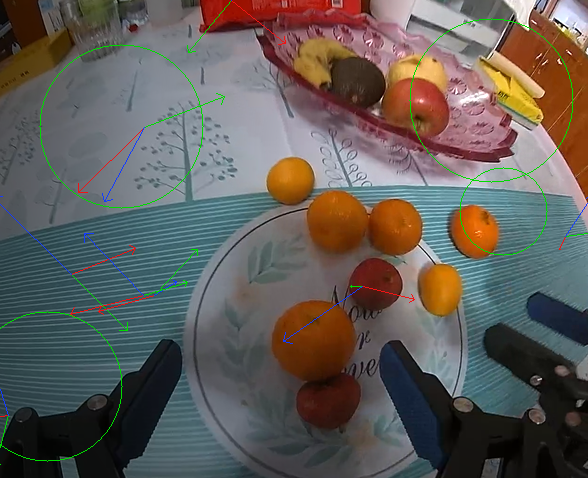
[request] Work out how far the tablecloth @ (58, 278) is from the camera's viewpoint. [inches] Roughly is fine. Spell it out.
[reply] six inches
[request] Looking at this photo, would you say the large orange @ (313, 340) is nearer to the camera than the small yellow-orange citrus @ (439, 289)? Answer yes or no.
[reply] yes
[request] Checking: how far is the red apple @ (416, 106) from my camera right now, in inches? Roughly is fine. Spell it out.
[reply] nine inches
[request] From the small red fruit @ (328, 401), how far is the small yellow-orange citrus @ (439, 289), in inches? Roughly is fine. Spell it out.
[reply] four inches
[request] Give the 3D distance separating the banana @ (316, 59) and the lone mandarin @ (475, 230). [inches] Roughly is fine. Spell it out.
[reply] eight inches
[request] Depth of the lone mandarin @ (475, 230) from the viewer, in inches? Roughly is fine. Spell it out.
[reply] eight inches
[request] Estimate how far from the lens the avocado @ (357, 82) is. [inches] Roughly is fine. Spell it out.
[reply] nine inches
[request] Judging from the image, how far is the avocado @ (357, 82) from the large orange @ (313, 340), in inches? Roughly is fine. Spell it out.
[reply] eight inches
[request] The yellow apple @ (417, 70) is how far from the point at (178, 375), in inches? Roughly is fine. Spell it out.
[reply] thirteen inches
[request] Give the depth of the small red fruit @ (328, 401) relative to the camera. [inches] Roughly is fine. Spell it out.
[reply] five inches
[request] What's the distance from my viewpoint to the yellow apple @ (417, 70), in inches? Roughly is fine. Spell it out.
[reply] ten inches
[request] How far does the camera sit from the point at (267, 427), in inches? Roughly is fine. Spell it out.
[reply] six inches
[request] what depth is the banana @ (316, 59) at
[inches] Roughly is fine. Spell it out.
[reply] nine inches
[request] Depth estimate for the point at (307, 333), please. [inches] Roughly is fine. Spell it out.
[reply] five inches
